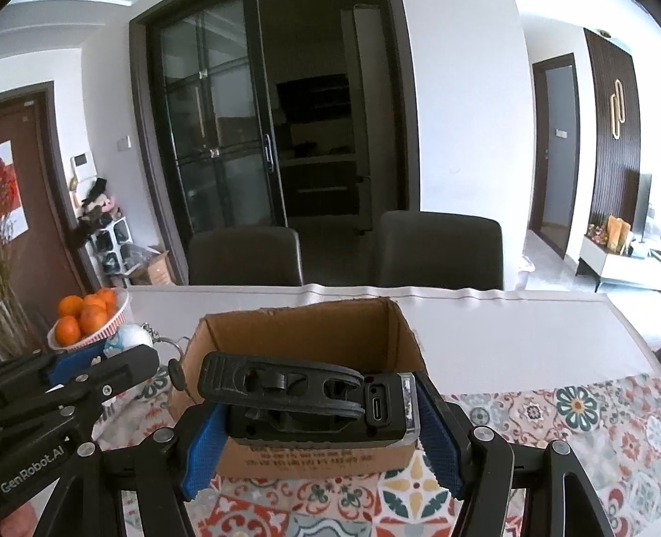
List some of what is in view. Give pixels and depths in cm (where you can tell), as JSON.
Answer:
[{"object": "tiled-pattern mat", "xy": [600, 423]}, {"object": "cardboard box", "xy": [298, 330], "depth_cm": 34.0}]

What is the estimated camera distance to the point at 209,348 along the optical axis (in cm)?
32.5

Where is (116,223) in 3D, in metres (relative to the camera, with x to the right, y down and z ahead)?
(-1.435, -0.349, 1.557)

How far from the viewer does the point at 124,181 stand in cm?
154.2

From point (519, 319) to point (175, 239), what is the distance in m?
1.925

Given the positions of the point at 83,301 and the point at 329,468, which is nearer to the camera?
the point at 329,468

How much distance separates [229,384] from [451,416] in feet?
0.238

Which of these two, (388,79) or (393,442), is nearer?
(393,442)

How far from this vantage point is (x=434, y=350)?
454 mm

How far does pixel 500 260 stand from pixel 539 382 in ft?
1.427

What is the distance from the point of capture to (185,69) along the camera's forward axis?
1.275m

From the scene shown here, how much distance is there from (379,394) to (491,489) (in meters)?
0.055

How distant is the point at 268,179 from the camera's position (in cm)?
152.4

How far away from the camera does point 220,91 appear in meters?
1.340

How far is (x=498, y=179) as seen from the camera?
121.9 centimetres

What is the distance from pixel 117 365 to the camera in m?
0.105

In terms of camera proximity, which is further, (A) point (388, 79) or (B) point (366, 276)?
(B) point (366, 276)

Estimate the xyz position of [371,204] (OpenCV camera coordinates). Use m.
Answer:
(0.235, -0.371, 1.643)
